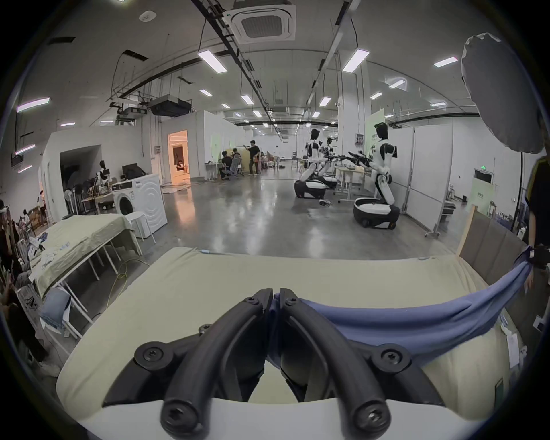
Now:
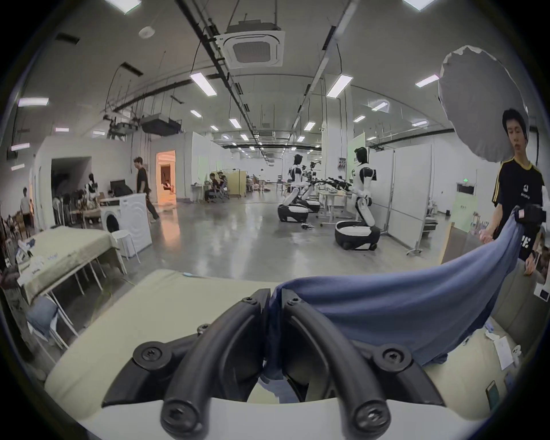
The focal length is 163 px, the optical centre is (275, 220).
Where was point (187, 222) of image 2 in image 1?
[202, 201]
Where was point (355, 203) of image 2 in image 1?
[374, 180]
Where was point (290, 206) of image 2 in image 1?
[307, 182]
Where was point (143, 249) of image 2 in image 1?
[158, 229]
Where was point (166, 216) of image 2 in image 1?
[180, 196]
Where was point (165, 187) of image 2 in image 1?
[178, 168]
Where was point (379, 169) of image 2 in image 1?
[399, 147]
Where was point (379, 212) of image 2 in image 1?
[398, 191]
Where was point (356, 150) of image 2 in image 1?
[376, 126]
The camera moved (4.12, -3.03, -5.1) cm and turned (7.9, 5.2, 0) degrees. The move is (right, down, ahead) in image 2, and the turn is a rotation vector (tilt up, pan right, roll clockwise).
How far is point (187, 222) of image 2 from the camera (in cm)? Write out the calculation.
Same point in image 1: (202, 201)
Lens distortion: too large to triangulate
Estimated depth ≈ 364.5 cm
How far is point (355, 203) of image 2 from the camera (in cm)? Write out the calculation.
Same point in image 1: (374, 180)
Lens distortion: too large to triangulate
Estimated depth ≈ 230.3 cm
